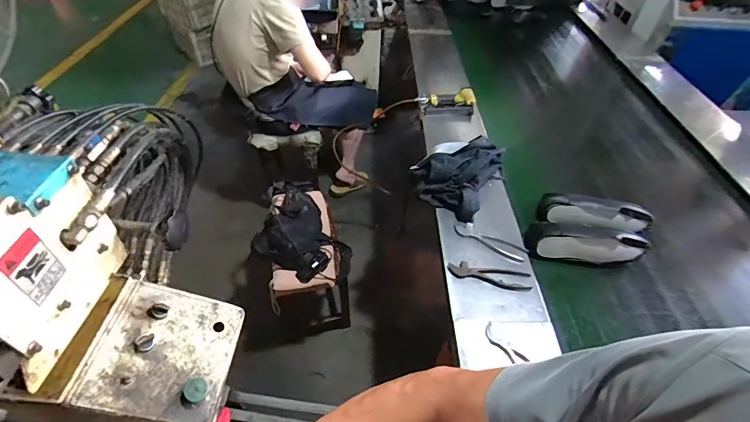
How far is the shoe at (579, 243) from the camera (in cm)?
100.9
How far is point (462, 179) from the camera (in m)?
1.089
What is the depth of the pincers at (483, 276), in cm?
94.8
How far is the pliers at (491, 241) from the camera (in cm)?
102.2
